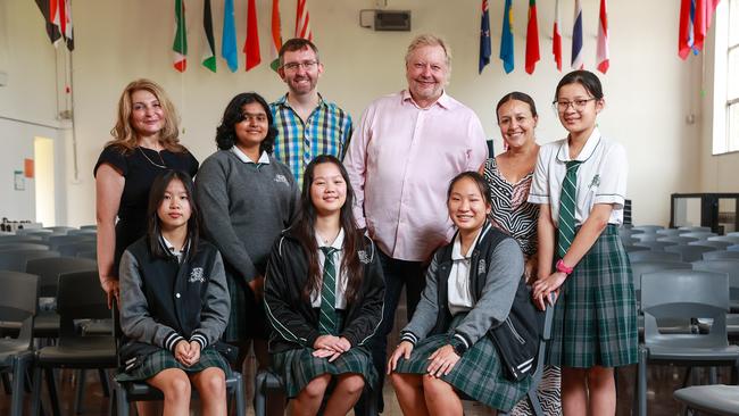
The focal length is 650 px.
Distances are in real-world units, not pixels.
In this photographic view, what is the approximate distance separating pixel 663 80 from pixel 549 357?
11215 millimetres

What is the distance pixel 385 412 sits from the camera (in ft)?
11.3

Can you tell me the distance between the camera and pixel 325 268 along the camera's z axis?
254 centimetres

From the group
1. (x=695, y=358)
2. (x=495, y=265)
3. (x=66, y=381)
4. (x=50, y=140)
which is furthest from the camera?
(x=50, y=140)

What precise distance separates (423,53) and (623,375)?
275 cm

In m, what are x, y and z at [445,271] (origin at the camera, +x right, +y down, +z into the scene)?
(0.29, 0.24, 2.54)

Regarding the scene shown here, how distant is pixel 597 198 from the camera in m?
2.45

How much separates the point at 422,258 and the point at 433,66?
0.78 metres

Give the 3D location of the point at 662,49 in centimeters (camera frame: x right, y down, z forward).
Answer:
(545, -295, 1216)

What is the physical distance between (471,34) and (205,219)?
10.4 meters

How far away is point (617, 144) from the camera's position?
250 centimetres

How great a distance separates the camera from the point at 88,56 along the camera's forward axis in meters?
12.2

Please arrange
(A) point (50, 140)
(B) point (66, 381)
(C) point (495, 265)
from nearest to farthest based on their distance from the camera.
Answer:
(C) point (495, 265) < (B) point (66, 381) < (A) point (50, 140)

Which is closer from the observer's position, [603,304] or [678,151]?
[603,304]

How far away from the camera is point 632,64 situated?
12.2 meters

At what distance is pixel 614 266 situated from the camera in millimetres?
2488

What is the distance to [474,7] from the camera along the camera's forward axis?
12.1m

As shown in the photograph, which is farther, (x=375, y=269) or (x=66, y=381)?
(x=66, y=381)

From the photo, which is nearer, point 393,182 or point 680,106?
point 393,182

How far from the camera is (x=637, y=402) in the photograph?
2.94 meters

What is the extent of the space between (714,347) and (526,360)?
131cm

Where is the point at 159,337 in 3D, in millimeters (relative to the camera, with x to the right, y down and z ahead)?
(-769, 473, 2396)

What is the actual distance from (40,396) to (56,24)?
804cm
